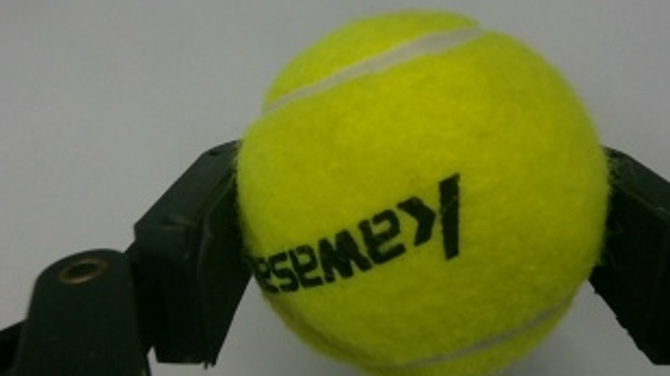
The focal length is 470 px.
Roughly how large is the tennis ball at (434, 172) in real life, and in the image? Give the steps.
Real size ~ 5.8 cm
Edge pixels: (332, 355), (509, 40)
Size in pixels = sqrt((509 - 332)**2 + (355 - 40)**2) = 361 px
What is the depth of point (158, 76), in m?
0.17
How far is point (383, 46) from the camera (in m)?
0.07
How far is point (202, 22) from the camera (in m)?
0.18
